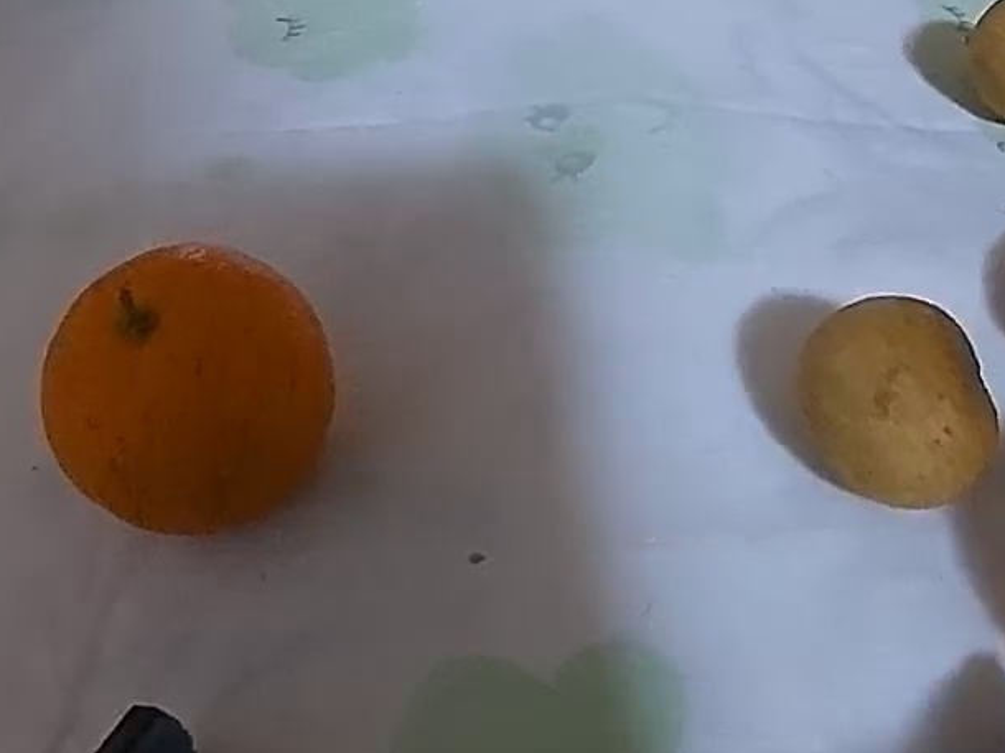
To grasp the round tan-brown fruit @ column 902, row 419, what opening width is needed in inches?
0.9 inches
